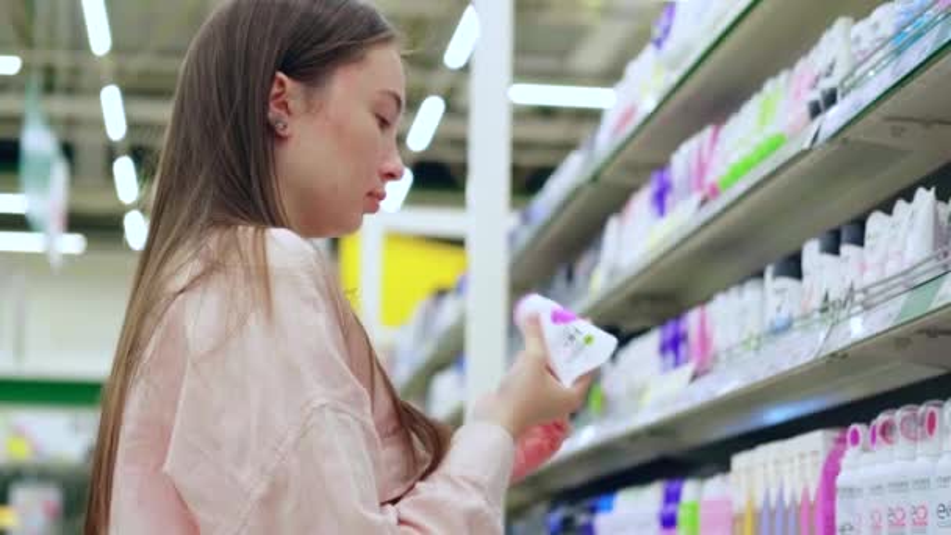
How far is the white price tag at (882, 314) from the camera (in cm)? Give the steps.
Edge pixels: (863, 333), (907, 295)
Real span: about 8.6 cm
Span in the image = sqrt((907 - 863)^2 + (333 - 295)^2) = 58 px
Focal length: about 1610 px
Distance from the camera = focal length * real span / span in the image = 1610 * 8.6 / 58 = 238.7 cm
